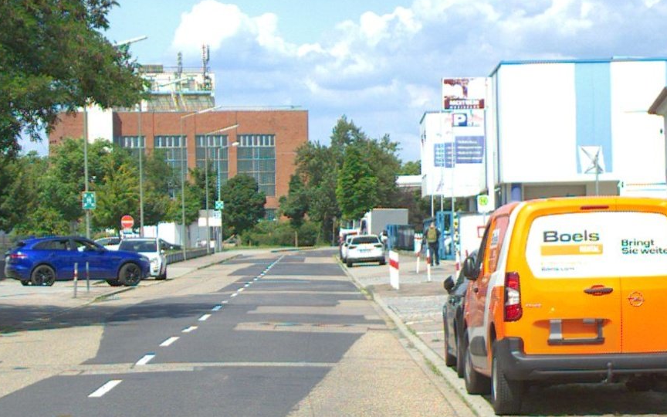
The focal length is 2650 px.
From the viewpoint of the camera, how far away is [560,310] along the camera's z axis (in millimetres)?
22173

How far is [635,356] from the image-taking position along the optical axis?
22.1 m

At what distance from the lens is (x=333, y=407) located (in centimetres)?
2366

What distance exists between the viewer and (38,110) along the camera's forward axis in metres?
45.8

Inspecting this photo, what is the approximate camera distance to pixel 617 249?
72.9 feet

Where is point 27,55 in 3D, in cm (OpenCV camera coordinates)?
(-541, -268, 4673)

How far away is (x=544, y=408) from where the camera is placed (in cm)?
2284

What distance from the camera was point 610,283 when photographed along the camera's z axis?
22204mm

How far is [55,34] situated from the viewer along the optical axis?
48007 millimetres

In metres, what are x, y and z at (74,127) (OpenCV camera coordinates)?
(-5.13, -1.59, 52.31)

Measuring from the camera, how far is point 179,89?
5036 cm
